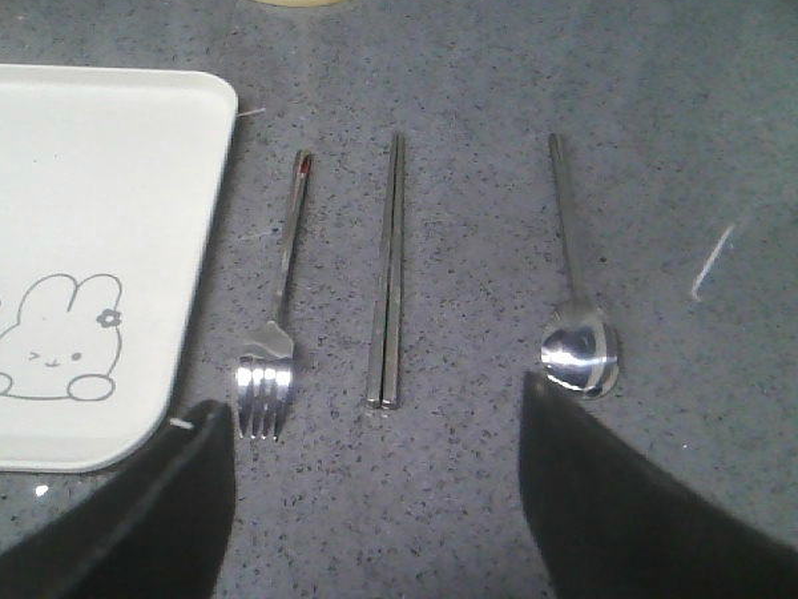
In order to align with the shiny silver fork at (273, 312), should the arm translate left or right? Left
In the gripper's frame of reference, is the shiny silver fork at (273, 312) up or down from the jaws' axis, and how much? 2.6 inches down
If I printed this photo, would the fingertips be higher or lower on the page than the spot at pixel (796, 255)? Lower
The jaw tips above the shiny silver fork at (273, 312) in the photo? No
